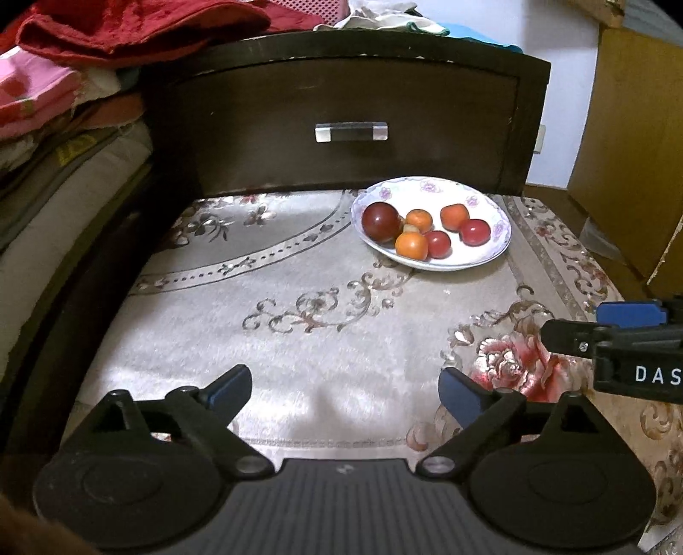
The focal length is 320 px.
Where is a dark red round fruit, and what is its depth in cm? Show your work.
Pixel: (380, 220)
Opposite edges: (374, 202), (387, 241)
Span in the image = sqrt((387 - 374)**2 + (241 - 202)**2) = 41 px
True span ~ 4.1 cm
Depth = focal length * true span / span in the image = 320 * 4.1 / 41 = 32.0 cm
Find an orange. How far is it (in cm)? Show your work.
Pixel: (411, 245)
Opposite edges: (396, 241), (428, 248)
Span in the image = sqrt((428 - 396)**2 + (248 - 241)**2) = 33 px
True span ~ 3.2 cm
Depth = focal length * true span / span in the image = 320 * 3.2 / 33 = 31.0 cm
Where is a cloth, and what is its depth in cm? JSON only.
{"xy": [79, 193], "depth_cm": 23.0}
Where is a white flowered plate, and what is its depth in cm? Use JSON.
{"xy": [406, 193], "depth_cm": 38.7}
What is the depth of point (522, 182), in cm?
40.7
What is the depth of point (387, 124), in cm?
35.8
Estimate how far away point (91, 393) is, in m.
0.209
